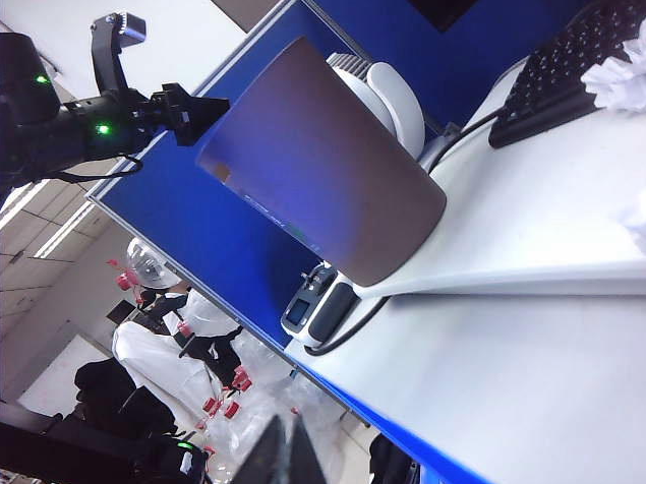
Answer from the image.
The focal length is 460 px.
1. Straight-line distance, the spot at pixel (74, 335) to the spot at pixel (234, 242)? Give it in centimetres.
It's about 446.8 cm.
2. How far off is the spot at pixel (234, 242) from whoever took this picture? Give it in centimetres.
Estimated at 87.3 cm.
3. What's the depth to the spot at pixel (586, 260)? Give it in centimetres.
Estimated at 29.4 cm.
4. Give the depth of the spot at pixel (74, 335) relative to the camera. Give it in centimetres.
Maybe 461.0 cm.
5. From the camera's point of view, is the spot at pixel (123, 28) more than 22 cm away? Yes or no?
Yes.
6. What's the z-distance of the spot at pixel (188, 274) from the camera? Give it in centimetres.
About 84.3 cm from the camera.
